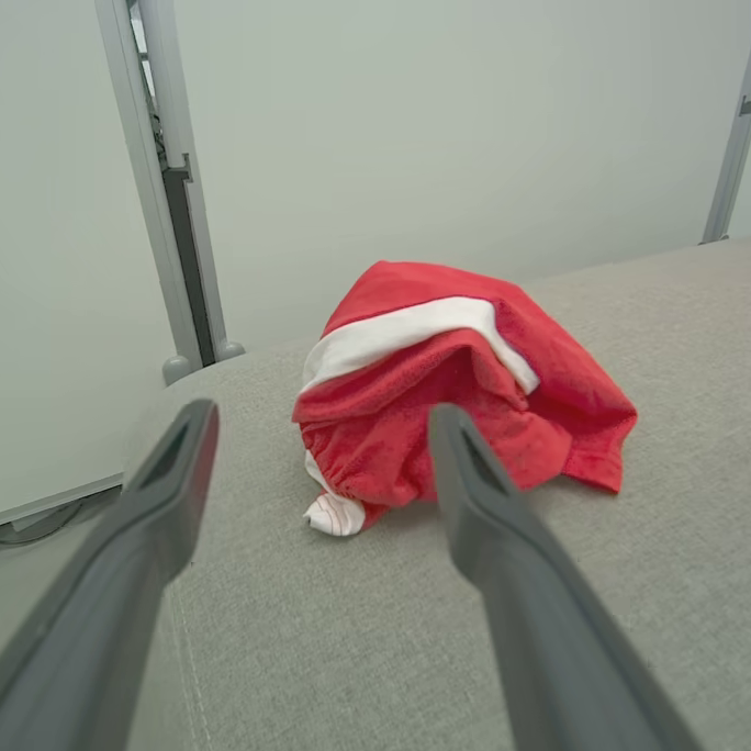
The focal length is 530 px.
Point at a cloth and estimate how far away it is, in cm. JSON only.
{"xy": [436, 336], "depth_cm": 23.2}
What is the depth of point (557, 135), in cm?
82.6
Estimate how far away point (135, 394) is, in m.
0.743
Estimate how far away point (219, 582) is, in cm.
27.5
